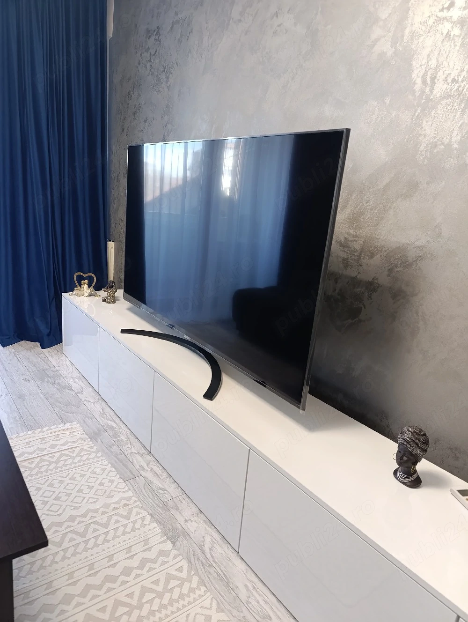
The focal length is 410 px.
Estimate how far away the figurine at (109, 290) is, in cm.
253.8
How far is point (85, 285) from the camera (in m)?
2.59
